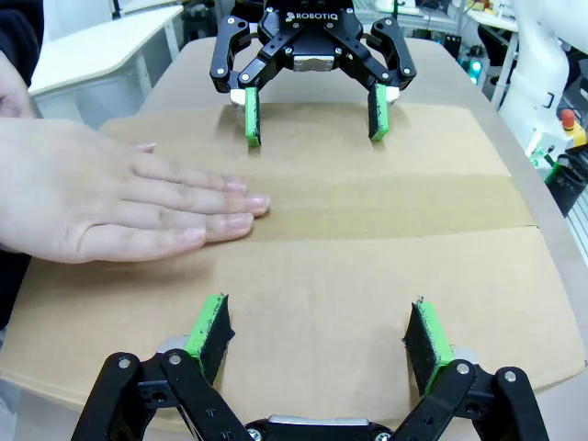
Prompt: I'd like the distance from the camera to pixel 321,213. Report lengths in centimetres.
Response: roughly 19.7 centimetres

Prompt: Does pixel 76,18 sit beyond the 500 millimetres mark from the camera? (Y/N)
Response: Y

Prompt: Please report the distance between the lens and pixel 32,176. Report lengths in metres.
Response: roughly 0.125 metres

